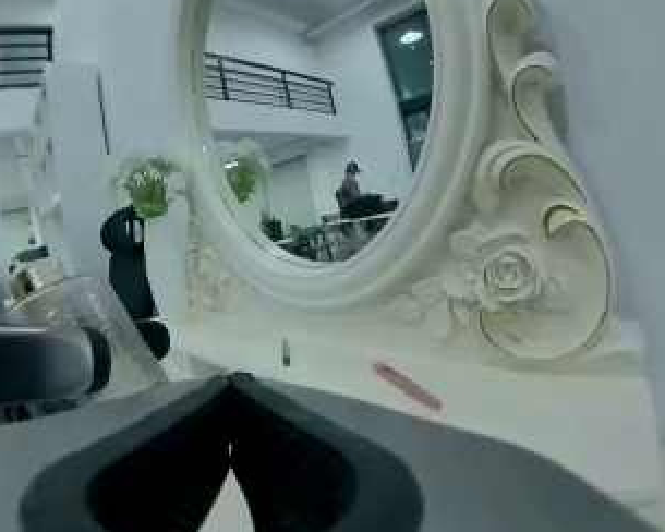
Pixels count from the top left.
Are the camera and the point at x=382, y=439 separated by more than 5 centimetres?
Yes.
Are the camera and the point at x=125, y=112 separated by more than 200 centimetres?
No.
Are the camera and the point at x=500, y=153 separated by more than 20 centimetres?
Yes.
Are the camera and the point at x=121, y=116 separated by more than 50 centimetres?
Yes.
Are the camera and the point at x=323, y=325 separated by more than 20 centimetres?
Yes.
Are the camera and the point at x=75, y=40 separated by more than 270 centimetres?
No.
